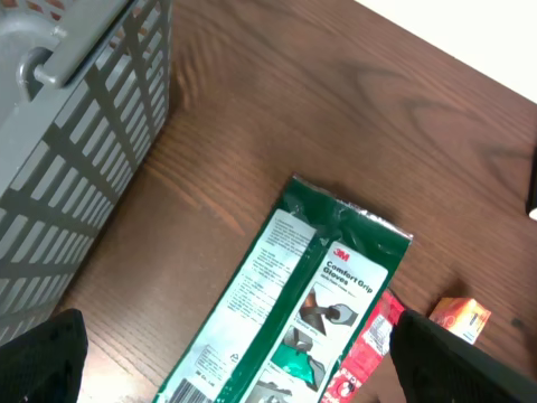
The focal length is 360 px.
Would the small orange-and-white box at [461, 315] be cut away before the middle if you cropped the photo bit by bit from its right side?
yes
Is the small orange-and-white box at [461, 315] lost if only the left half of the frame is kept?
yes
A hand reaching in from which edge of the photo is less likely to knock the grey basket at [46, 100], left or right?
right
